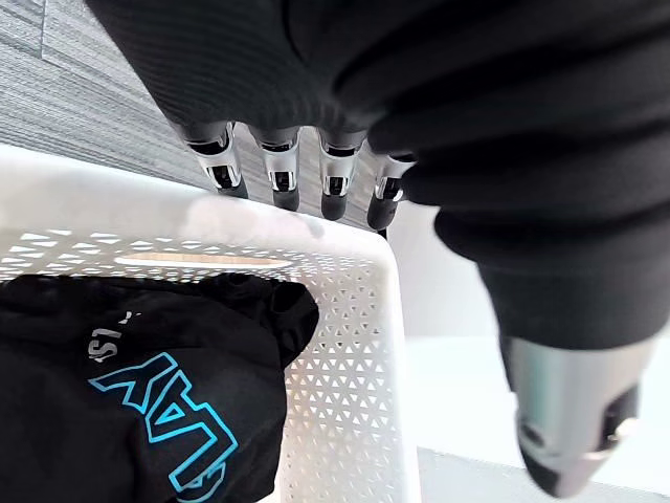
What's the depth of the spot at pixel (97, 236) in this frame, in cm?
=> 10.5 centimetres
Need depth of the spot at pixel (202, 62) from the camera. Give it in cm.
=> 5.4 centimetres
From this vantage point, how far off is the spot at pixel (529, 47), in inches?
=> 1.4 inches
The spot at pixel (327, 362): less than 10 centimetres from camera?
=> nope
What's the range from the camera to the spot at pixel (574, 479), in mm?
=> 85 millimetres
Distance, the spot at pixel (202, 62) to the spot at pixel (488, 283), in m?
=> 0.070 metres
